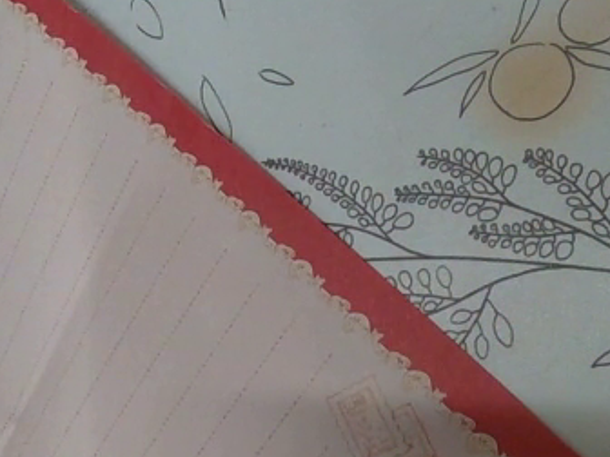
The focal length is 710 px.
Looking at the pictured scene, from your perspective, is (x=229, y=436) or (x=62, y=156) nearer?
(x=229, y=436)

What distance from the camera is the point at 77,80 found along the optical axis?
0.147 metres

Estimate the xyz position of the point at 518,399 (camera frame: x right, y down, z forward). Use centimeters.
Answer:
(3.0, 2.4, 9.8)

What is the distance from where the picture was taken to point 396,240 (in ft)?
0.356

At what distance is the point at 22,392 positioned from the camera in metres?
0.159

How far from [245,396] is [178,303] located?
2.2 centimetres

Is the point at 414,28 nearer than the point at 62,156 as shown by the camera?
Yes

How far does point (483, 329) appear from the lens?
0.100 metres

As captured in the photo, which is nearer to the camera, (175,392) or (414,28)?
(414,28)

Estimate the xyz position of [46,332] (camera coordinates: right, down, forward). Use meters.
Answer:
(-0.056, 0.023, 0.154)

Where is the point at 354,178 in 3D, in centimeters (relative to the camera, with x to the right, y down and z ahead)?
(0.8, -0.8, 11.2)

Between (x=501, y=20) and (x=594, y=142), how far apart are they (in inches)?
0.85

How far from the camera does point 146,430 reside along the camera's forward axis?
0.450ft

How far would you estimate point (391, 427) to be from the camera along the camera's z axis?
108 millimetres

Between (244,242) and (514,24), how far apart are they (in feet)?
0.183

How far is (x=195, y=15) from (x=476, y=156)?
0.195 ft

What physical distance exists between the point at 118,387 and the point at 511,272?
3.26 inches

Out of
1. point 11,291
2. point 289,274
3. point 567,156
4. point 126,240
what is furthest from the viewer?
point 11,291

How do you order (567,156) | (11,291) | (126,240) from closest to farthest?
(567,156)
(126,240)
(11,291)

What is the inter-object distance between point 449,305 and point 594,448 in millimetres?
28

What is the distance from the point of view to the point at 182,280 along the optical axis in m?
0.131

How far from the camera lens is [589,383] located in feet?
0.303

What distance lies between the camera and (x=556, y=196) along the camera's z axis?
0.095 m
